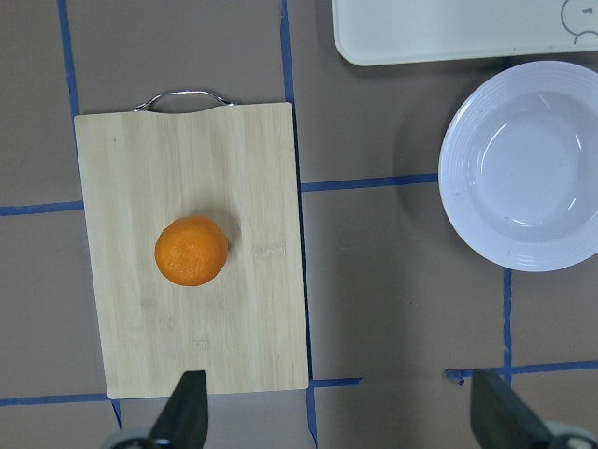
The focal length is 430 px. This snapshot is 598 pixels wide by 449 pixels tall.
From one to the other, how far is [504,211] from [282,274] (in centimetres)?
26.0

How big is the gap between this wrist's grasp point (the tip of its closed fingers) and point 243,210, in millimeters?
334

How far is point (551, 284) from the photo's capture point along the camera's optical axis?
508 millimetres

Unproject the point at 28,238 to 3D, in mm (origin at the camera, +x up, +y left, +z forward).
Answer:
(-17, 315, 495)

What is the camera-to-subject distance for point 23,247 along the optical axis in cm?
49.6

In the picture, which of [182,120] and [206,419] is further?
[182,120]

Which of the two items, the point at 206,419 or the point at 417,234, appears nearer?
the point at 206,419

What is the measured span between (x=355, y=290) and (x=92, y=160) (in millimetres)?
327

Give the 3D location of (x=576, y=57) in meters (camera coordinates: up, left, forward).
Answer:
(0.182, -0.301, 0.472)

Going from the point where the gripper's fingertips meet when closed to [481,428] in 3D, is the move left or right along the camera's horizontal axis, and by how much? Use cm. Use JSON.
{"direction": "right", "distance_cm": 4.6}

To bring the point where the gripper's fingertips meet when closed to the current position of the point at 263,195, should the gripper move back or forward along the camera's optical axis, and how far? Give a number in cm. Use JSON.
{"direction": "forward", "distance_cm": 31.5}

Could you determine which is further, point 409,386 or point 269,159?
point 409,386

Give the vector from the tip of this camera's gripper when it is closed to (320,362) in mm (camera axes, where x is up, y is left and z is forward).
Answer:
(-107, -8, 356)

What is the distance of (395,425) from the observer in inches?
20.84

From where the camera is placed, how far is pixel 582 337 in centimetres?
51.6

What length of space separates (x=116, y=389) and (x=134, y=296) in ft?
0.378

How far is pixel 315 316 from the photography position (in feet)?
1.669

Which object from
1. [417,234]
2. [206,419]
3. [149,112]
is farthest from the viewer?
[417,234]

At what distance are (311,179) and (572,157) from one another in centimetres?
29.4

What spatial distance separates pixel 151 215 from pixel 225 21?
0.735 ft

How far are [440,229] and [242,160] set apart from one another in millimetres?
238

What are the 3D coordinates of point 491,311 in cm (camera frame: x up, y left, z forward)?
(-10.3, -22.3, 51.1)

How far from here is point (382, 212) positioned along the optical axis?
1.619 ft

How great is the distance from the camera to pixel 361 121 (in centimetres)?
47.8

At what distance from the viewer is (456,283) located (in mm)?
506

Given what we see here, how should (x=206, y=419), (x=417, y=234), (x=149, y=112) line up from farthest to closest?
1. (x=417, y=234)
2. (x=149, y=112)
3. (x=206, y=419)

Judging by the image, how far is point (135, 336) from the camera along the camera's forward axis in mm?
496
